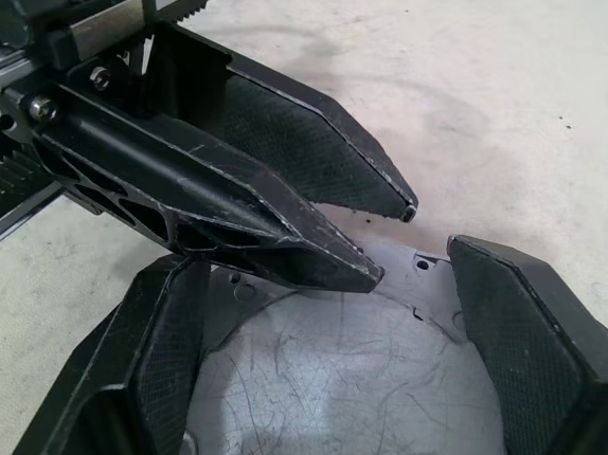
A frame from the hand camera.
Q1. Could you estimate how far the lid at (360, 397) is from the camera? Report lengths in centimetres. Tell me briefly.
A1. 8.5cm from the camera.

Q2. From the camera, how far is the surface at (152, 304)? Report lengths in centimetres. Tell me briefly.
A2. About 7.0cm from the camera.

Q3. distance from camera to the surface at (403, 433)? Report lengths in centimetres. Answer in a sentence.
A3. Its depth is about 8.1cm.

Q4. Estimate how far from the lens the surface at (519, 168) is. Report lengths in centimetres. Tell me briefly.
A4. Roughly 15.4cm.

Q5. When you look at this picture and think about how far things are from the camera, which would you say is nearer, the surface at (421, 249) or the surface at (364, 51)? Tell me briefly.
A5. Looks like the surface at (421, 249).

